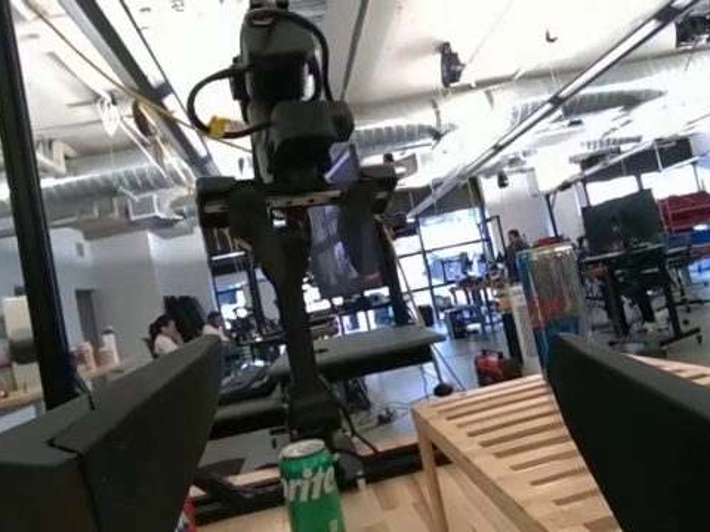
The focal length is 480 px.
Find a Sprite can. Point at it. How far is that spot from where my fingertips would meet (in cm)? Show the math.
Where the fingertips would meet: at (392, 353), depth ≈ 10.9 cm
Sprite can: at (308, 472), depth ≈ 55.5 cm
Ahead = object depth − fingertip depth = 55.5 − 10.9 = 44.6 cm
Right of the fingertips ≈ -5.4 cm
Down from the fingertips ≈ 21.4 cm
Total distance = √(ahead² + right² + down²) = √(44.6² + (-5.4)² + 21.4²) = 49.8 cm
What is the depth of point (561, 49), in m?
4.286
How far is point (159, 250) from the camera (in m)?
5.328
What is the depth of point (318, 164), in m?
0.432
